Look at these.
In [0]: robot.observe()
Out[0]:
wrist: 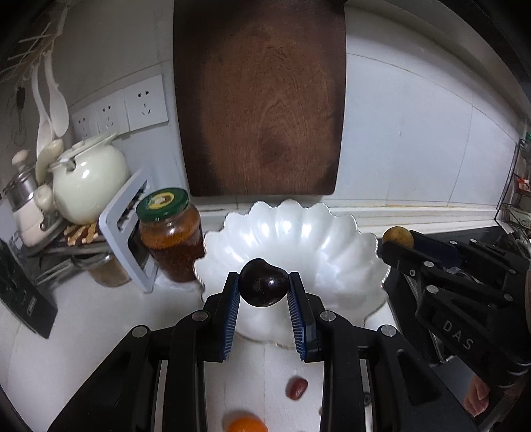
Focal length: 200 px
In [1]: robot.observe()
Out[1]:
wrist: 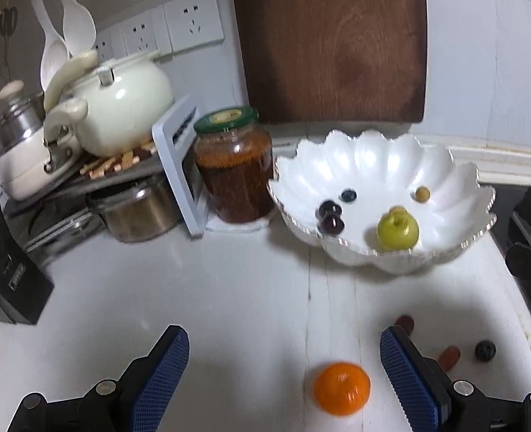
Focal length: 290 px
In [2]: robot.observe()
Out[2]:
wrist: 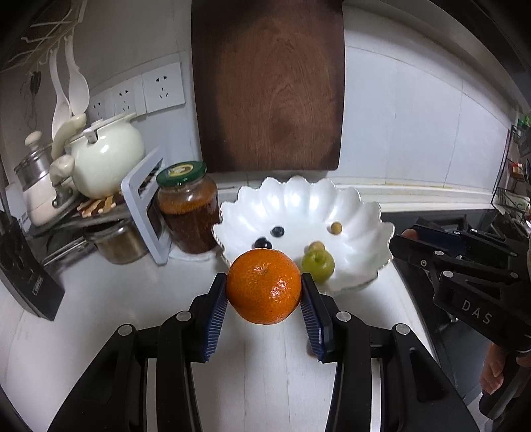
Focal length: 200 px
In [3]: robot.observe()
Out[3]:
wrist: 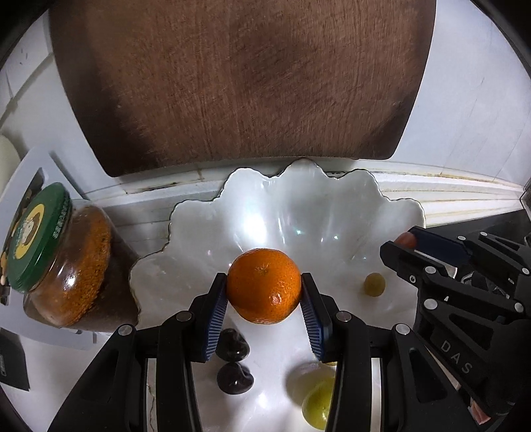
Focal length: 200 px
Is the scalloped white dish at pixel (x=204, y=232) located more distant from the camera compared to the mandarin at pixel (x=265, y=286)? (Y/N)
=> Y
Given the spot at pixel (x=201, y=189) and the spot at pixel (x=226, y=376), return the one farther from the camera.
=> spot at pixel (x=201, y=189)
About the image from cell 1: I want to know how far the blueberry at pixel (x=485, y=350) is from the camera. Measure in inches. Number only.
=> 7.3
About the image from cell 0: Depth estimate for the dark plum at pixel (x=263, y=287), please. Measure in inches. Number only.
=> 4.3
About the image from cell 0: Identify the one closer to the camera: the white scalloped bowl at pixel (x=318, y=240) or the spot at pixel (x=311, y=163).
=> spot at pixel (x=311, y=163)
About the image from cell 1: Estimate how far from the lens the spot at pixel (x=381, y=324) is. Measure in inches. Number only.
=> 9.8
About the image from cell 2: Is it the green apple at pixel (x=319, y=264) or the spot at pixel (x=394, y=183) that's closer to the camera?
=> green apple at pixel (x=319, y=264)
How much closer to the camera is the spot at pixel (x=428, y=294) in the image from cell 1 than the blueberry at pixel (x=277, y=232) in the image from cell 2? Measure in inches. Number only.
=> 3.8
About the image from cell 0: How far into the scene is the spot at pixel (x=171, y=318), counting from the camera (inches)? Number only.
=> 10.9
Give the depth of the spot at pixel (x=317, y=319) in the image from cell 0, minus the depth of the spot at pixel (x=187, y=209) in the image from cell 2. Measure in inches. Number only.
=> -8.3
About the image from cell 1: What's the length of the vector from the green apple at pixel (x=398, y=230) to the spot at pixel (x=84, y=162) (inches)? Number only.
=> 17.4
